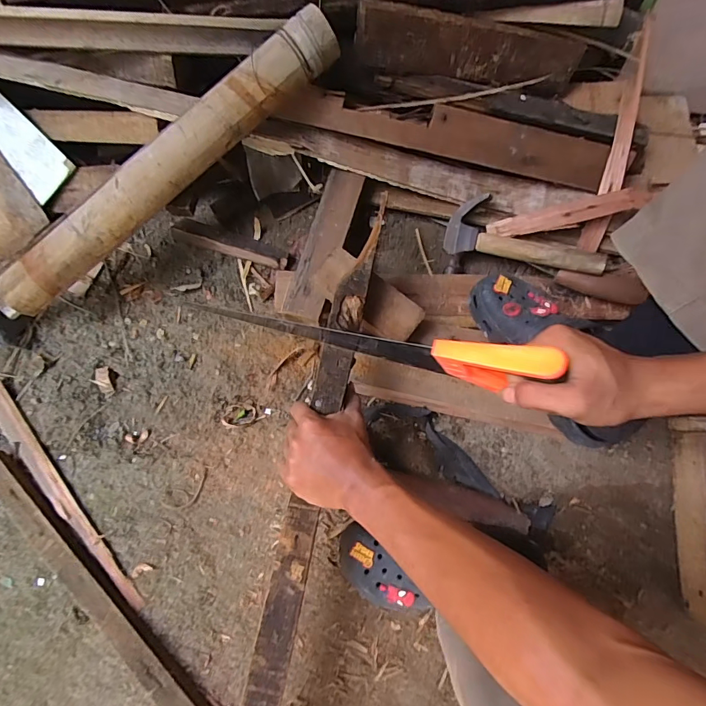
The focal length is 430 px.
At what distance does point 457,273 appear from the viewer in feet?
2.10

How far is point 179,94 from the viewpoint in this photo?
23.12 inches

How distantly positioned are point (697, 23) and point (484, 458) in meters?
0.70

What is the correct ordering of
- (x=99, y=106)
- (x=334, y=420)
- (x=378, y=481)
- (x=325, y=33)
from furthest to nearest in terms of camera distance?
(x=99, y=106), (x=325, y=33), (x=334, y=420), (x=378, y=481)

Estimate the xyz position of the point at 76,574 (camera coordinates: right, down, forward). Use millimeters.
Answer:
(-360, 289, 557)

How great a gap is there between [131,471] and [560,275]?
0.67 metres

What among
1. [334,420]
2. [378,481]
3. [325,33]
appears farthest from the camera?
[325,33]

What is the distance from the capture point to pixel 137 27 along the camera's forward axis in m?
0.53

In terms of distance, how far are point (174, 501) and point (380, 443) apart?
0.30 meters

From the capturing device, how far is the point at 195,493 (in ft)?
1.97

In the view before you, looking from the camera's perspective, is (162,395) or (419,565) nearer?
(419,565)

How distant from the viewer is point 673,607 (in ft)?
1.90

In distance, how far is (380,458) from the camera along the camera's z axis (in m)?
0.61

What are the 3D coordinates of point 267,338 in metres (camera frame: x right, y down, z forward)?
(-0.132, -0.022, 0.657)

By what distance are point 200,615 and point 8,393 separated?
425mm

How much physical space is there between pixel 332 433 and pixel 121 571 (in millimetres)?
386

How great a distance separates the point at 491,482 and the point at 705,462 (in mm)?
270

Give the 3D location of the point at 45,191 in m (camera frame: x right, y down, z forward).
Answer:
(-0.458, -0.240, 0.633)

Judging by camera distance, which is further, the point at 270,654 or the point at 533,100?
the point at 533,100

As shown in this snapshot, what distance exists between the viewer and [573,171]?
61.3cm

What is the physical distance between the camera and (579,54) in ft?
2.02

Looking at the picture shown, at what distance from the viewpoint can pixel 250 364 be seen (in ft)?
2.13

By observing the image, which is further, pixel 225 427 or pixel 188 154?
pixel 225 427
